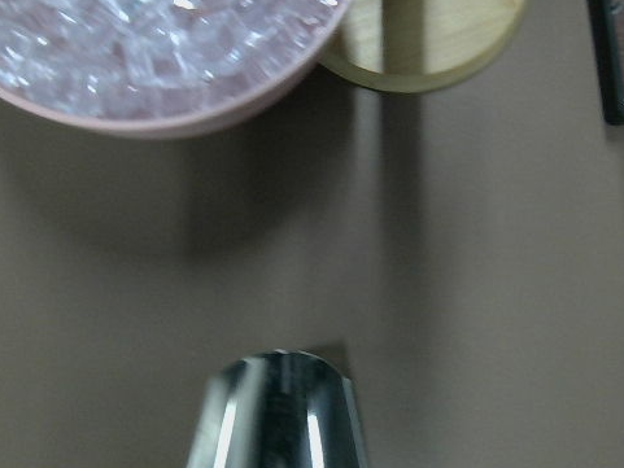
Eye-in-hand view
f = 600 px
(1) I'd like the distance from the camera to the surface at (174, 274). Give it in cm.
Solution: about 33.6cm
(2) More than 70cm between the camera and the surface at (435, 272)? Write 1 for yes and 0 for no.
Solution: 0
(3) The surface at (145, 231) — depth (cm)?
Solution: about 34.0cm
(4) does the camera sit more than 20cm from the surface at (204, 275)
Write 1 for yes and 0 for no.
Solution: 1
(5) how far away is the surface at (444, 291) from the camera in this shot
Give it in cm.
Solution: about 32.9cm
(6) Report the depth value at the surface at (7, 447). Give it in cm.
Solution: about 32.6cm
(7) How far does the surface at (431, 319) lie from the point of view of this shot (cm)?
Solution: about 32.7cm
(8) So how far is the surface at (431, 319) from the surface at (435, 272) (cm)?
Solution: about 2.6cm
